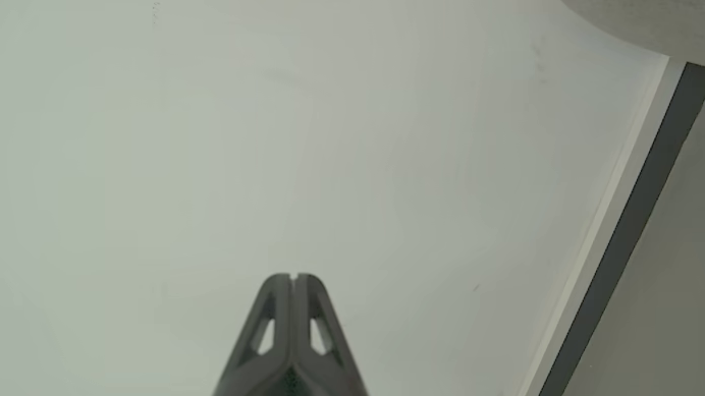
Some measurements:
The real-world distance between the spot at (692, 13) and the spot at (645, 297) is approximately 50.1 cm.
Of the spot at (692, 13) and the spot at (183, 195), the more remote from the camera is the spot at (183, 195).
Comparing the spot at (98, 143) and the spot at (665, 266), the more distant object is the spot at (665, 266).
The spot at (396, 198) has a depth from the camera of 60.3 cm.
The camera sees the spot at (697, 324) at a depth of 58.3 cm.
